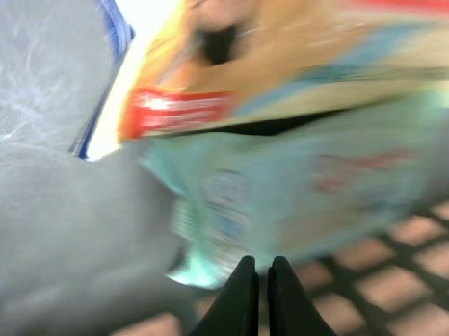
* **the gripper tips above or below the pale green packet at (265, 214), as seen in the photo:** below
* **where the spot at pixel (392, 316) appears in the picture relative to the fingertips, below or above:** below
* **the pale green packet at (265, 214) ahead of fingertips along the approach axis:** 33 mm
